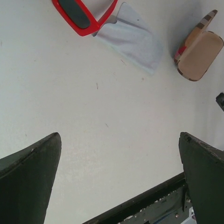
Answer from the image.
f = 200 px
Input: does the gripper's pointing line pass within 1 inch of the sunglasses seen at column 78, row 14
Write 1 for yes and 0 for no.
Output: 0
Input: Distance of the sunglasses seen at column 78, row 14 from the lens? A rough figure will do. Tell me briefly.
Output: Close to 10 inches.
